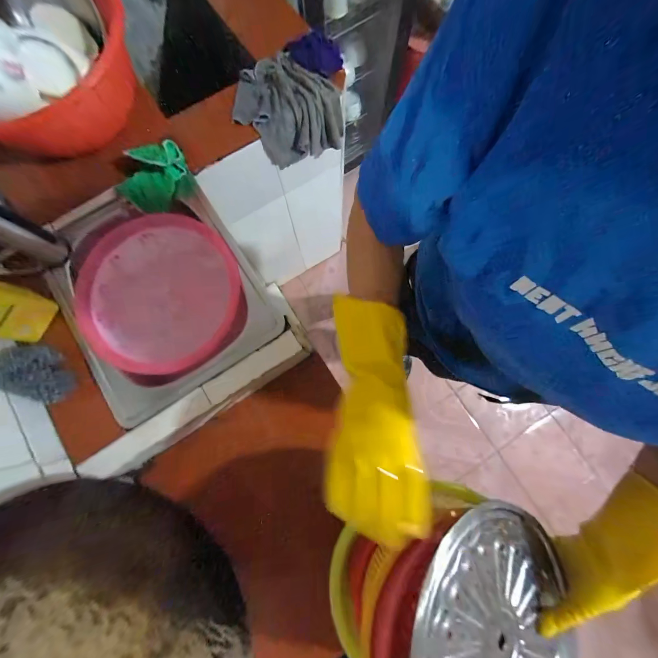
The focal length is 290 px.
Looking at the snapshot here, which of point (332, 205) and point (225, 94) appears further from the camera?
point (332, 205)

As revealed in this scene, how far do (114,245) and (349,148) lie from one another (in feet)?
4.093

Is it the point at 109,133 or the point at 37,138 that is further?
the point at 109,133

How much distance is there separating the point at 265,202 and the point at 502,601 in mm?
1005

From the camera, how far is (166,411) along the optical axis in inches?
20.80

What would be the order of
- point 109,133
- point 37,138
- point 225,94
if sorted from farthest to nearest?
1. point 225,94
2. point 109,133
3. point 37,138

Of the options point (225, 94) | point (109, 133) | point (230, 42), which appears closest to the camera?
point (109, 133)

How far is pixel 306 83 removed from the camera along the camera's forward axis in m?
0.631

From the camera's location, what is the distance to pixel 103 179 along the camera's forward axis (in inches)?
24.11

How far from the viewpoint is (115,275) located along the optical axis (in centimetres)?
60.5

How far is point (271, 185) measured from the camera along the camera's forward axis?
0.857 metres

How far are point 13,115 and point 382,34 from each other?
4.070 feet

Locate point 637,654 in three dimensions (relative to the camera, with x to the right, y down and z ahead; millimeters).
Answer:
(1320, 1390, 1221)

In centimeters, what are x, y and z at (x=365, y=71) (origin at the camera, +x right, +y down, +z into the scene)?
(14.8, -105.5, 117.1)

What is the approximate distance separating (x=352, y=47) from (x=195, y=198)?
0.991m

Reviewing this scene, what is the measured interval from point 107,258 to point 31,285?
139 millimetres

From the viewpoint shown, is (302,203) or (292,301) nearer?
(302,203)

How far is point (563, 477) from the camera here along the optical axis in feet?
3.957

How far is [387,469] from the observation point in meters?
0.291

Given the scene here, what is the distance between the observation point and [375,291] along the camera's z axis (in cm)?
46.1

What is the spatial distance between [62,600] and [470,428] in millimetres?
1349

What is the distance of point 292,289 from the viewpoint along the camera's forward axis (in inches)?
57.03

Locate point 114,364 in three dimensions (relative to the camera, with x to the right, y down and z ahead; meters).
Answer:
(-0.411, 0.068, 0.548)
